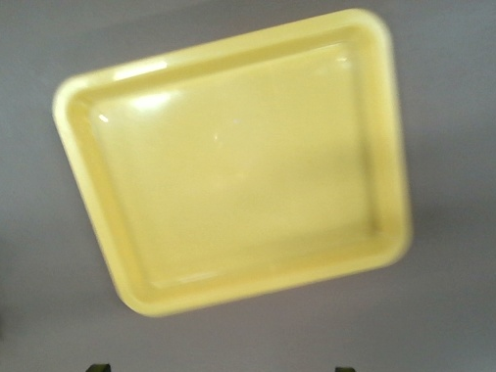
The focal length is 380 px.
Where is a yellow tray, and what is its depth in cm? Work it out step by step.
Location: (229, 58)
Edge pixels: (85, 204), (401, 129)
Size in the image = √((401 - 85)² + (204 - 129)²) = 325 px
Actual size ≈ 33.6 cm
Depth = focal length · actual size / size in the image = 380 · 33.6 / 325 = 39.3 cm
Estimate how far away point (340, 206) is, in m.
0.44
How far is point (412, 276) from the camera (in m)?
0.46
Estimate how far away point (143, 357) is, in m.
0.49
